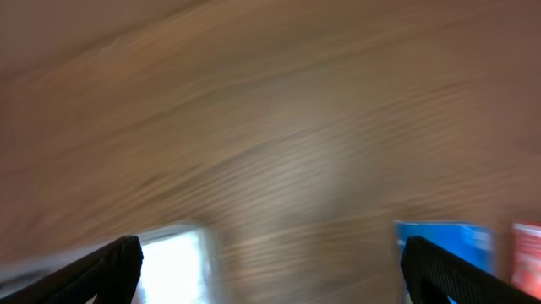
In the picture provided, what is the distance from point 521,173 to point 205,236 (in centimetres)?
39.8

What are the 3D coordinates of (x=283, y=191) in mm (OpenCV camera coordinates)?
(21, 53, 362)

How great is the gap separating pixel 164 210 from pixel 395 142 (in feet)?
1.060

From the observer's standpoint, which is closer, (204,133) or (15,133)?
(204,133)

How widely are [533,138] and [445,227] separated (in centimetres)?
16.6

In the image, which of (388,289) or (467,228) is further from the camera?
(388,289)

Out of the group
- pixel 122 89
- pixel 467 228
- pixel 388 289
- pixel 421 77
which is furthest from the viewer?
pixel 122 89

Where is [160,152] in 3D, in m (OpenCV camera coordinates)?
(-0.156, 0.002, 0.397)

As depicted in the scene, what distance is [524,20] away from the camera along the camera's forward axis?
357mm

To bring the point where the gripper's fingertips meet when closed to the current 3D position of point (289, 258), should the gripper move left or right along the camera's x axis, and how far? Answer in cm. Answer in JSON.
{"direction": "right", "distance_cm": 2.7}

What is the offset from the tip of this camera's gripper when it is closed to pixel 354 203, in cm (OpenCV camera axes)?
(11.0, 3.2, 25.1)

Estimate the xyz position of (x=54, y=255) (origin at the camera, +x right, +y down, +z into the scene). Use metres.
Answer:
(-0.307, 0.151, 0.391)

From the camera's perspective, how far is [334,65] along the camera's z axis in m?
0.383

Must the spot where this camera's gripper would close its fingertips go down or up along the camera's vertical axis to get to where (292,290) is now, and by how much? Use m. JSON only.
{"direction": "down", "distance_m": 0.139}

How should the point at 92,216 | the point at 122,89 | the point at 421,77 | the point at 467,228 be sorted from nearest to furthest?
the point at 467,228, the point at 421,77, the point at 92,216, the point at 122,89

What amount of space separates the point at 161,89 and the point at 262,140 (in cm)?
17.8

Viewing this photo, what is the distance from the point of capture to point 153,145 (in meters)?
0.400

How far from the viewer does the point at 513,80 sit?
0.345 meters

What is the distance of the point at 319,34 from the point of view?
0.395 meters

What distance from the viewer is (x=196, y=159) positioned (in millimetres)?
387

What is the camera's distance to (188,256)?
1.191ft

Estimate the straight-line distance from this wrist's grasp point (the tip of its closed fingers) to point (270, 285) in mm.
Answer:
282

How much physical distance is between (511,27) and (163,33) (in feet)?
1.615

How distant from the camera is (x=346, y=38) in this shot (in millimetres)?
388

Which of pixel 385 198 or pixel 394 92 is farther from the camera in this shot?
pixel 394 92

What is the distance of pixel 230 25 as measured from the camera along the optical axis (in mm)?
418

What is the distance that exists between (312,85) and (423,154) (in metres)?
0.170
